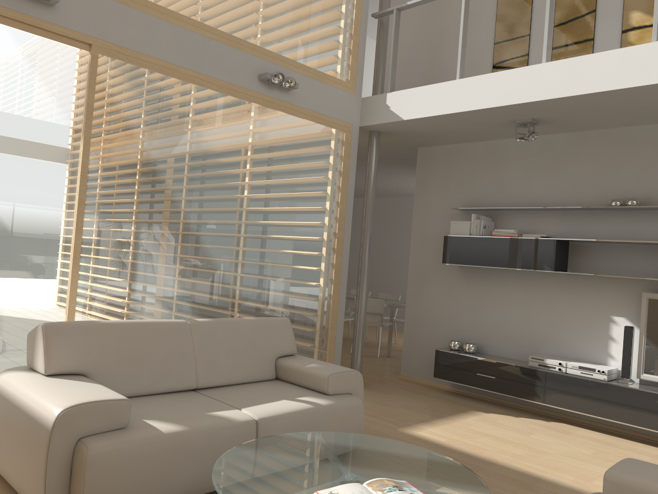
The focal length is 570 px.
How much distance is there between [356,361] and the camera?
19.6ft

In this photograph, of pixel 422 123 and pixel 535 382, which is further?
pixel 422 123

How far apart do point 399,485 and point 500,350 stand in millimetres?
3749

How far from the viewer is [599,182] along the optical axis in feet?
17.2

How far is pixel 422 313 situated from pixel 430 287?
0.31m

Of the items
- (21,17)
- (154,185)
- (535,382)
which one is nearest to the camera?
(21,17)

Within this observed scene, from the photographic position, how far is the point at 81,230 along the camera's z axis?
392 centimetres

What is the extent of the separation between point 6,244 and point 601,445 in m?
4.61

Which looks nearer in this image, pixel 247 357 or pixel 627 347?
pixel 247 357

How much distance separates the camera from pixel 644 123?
195 inches

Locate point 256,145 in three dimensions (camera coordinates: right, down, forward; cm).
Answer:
(-63, -89, 497)

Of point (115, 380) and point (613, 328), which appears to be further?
point (613, 328)

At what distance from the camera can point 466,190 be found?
20.4 feet

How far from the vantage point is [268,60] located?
16.5 feet

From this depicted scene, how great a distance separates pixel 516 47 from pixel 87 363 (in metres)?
5.08

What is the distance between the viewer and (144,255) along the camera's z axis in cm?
427

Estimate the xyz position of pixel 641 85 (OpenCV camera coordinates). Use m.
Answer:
(2.21, -1.14, 4.03)

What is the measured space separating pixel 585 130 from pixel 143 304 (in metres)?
4.22

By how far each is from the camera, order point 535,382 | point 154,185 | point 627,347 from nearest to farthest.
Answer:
point 154,185, point 627,347, point 535,382

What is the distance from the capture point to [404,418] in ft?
16.0

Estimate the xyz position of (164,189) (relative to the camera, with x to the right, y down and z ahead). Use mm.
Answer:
(-1261, -440, 4359)

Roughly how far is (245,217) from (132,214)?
102 centimetres

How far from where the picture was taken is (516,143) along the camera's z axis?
19.2ft
